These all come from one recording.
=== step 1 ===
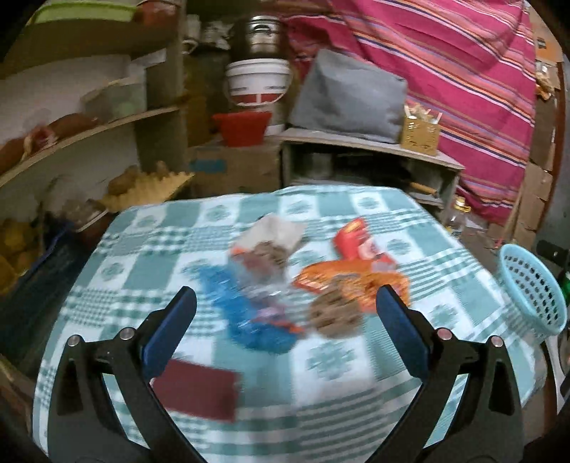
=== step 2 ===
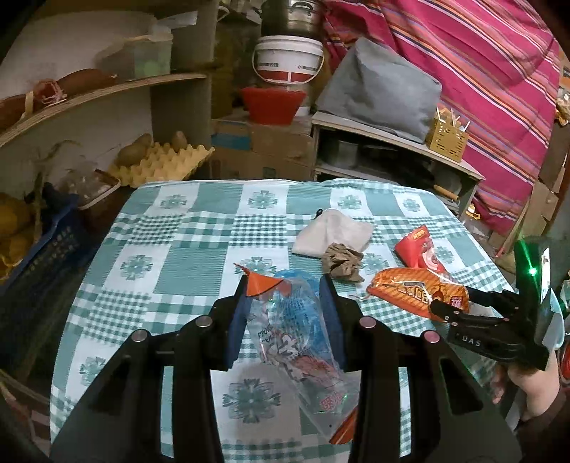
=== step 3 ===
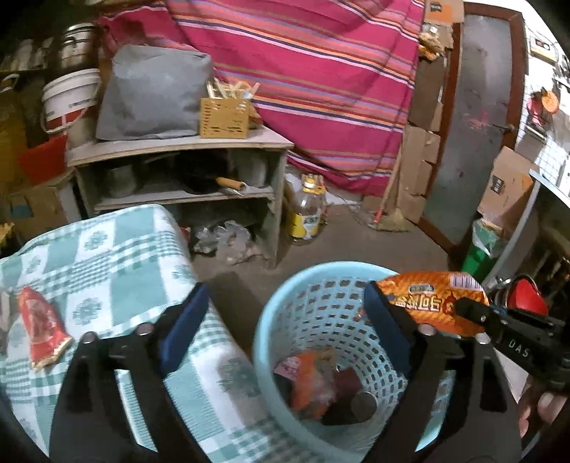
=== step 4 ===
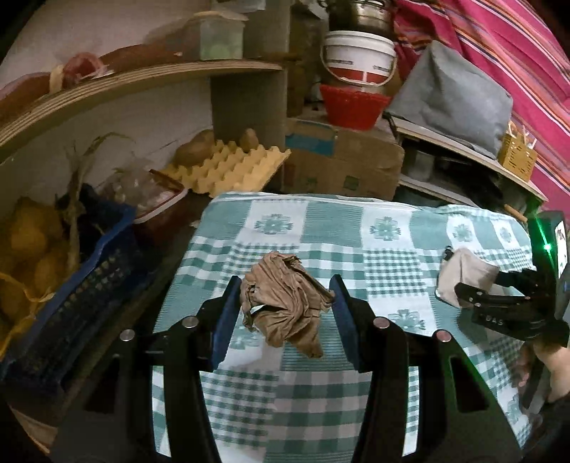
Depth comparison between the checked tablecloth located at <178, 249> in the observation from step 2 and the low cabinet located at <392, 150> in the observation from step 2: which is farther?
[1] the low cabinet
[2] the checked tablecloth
1
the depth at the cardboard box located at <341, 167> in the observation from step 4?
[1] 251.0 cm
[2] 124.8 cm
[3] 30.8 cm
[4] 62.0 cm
4
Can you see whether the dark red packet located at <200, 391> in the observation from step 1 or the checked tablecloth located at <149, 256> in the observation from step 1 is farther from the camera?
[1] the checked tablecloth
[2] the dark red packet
1
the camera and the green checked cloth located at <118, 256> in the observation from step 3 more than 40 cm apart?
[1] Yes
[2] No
2
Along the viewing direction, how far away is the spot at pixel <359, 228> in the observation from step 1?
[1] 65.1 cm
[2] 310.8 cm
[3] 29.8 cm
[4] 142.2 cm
3
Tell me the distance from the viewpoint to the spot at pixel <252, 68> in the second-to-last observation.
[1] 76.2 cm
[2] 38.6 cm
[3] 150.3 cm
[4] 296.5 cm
1
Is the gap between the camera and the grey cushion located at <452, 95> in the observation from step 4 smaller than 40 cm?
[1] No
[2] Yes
1
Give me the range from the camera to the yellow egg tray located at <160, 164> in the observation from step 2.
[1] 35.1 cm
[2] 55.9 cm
2
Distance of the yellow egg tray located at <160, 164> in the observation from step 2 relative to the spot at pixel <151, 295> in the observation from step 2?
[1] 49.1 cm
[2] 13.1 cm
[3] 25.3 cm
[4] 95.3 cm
1
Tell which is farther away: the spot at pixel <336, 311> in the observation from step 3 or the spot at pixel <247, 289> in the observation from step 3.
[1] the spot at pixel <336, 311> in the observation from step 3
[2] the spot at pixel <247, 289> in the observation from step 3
2
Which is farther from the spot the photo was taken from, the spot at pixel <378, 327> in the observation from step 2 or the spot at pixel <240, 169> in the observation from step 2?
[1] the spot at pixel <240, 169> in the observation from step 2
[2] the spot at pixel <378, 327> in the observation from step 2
1
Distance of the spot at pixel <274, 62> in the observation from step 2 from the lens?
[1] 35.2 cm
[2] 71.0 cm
2
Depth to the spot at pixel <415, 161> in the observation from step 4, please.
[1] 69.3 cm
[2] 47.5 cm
1
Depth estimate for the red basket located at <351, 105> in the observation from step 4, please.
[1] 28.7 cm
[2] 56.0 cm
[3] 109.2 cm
2
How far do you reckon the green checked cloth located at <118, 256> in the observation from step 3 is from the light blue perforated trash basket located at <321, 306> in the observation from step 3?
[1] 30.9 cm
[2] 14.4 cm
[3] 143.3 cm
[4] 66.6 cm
1
